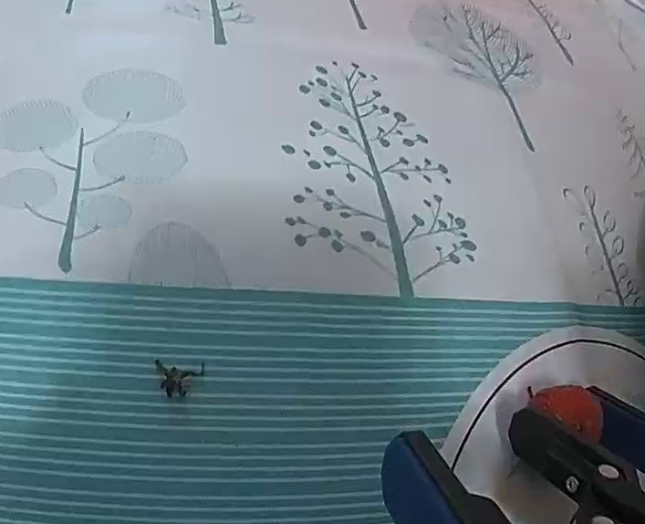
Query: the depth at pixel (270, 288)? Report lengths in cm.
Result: 20.1
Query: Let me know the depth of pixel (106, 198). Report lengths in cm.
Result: 19.8
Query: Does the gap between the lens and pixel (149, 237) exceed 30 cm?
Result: Nope
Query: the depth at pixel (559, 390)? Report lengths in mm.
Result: 189
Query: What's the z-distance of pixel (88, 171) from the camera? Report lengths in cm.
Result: 20.2
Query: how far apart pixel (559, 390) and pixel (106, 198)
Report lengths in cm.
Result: 18.3
